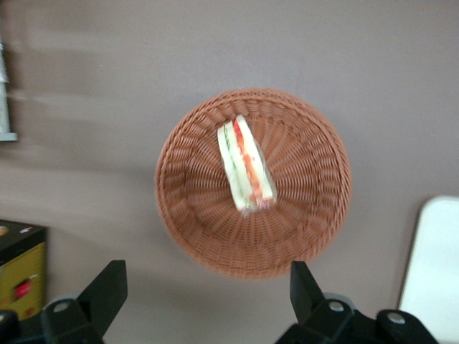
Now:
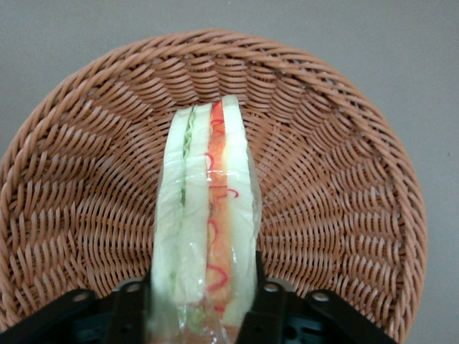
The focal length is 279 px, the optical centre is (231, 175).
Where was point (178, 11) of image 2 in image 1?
[202, 78]
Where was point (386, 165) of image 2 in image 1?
[318, 125]
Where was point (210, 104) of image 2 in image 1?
[231, 122]
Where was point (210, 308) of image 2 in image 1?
[256, 195]
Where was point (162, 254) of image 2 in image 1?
[234, 185]
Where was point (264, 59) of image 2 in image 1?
[250, 97]
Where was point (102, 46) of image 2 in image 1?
[172, 107]
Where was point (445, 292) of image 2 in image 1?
[379, 177]
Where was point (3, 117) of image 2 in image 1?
[138, 154]
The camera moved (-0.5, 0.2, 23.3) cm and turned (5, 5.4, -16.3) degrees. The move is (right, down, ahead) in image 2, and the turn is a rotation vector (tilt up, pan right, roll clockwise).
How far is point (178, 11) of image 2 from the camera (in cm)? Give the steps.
In image 1: (202, 78)
Lens distortion: small
Without the rotation = (202, 78) rotated by (-5, -5.4, 16.3) degrees = (201, 96)
Parallax in y = 96 - 11 = 85 px
Pixels from centre = 96 - 175 = -79 px
Depth = (focal length × move down - pixels from centre × move ahead) / parallax = (279 × 0.2 - (-79) × 23.3) / 85 = (55.8 - (-1840.7)) / 85 = 1896.5 / 85 = 22.3 cm
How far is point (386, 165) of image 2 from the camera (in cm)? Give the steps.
In image 1: (318, 125)
Lens distortion: small
Without the rotation = (318, 125) rotated by (-5, -5.4, 16.3) degrees = (296, 172)
Parallax in x = 296 - 386 = -90 px
Pixels from centre = 296 - 231 = 65 px
Depth = (focal length × move right - pixels from centre × move ahead) / parallax = (279 × (-0.5) - 65 × 23.3) / (-90) = (-139.5 - 1514.5) / (-90) = -1654 / (-90) = 18.4 cm
